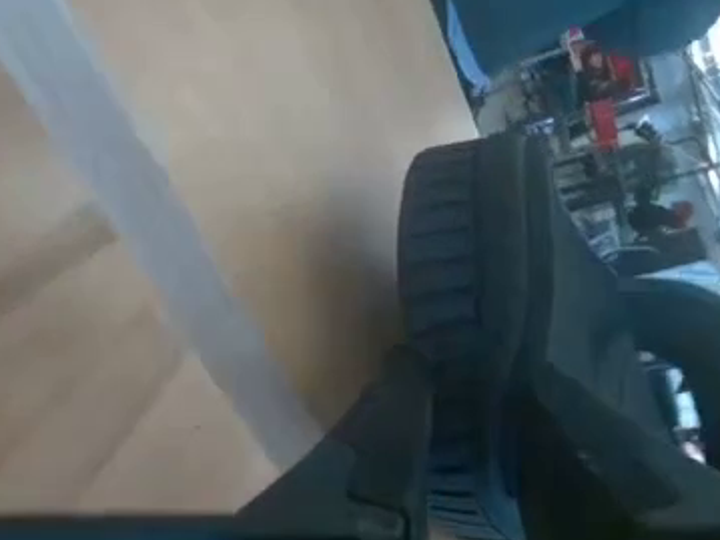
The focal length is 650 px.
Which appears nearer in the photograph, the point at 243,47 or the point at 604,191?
the point at 243,47

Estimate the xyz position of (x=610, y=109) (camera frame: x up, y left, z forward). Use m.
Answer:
(1.166, -1.823, 4.658)

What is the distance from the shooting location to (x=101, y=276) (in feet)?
0.833

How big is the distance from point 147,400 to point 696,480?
23.2 centimetres

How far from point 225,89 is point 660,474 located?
0.087m

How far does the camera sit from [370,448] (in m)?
0.068

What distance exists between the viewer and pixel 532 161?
0.117 m

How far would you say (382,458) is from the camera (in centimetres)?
6.7

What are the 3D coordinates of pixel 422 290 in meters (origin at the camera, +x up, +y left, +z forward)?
(-0.003, -0.011, 0.110)

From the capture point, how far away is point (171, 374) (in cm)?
27.5

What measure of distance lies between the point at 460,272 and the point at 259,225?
1.34 inches

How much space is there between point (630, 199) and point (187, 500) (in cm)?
482.5

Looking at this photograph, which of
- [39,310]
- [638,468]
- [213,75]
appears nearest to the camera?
[638,468]

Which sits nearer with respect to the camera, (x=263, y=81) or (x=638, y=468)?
(x=638, y=468)

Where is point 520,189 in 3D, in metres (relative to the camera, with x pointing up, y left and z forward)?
(0.014, -0.028, 0.113)

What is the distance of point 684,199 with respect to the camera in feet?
14.581

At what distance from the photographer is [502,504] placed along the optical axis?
9.9 cm

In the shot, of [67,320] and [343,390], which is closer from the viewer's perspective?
[343,390]

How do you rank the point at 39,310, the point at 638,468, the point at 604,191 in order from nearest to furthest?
the point at 638,468
the point at 39,310
the point at 604,191

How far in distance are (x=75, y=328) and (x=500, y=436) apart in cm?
18.7

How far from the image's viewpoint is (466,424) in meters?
0.100

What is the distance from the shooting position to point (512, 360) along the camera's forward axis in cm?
9.8
